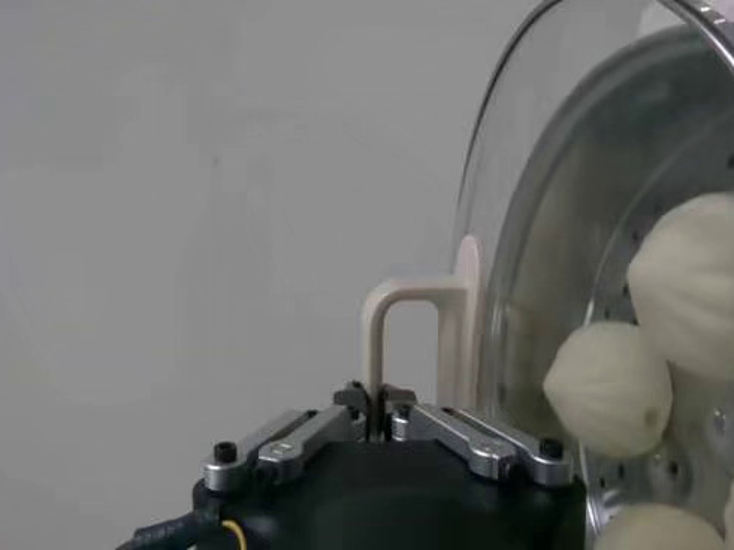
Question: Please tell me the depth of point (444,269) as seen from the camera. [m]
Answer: 0.501 m

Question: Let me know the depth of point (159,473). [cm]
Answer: 50.5 cm

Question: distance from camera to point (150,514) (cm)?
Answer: 50.7 cm

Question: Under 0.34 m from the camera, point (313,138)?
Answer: no

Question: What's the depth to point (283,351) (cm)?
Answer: 49.7 cm

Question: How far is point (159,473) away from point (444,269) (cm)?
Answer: 36.6 cm

